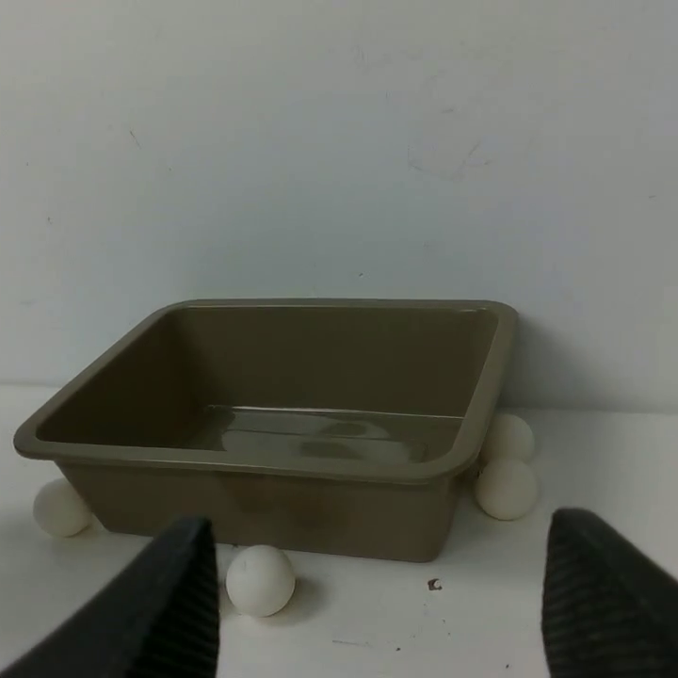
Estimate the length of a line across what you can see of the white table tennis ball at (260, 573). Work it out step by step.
Actual size ≈ 4.0 cm
Edge pixels: (260, 545), (260, 616)
Size in pixels = 616 - 545 = 71 px
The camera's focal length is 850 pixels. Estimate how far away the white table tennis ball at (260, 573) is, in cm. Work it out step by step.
Depth = focal length · actual size / size in pixels = 850 · 4.0 / 71 = 47.9 cm
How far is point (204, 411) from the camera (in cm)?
74.1
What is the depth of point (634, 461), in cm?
59.7
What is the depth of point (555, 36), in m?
0.545
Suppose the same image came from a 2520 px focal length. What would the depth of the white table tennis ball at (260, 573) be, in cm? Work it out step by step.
Depth = focal length · actual size / size in pixels = 2520 · 4.0 / 71 = 142.0 cm
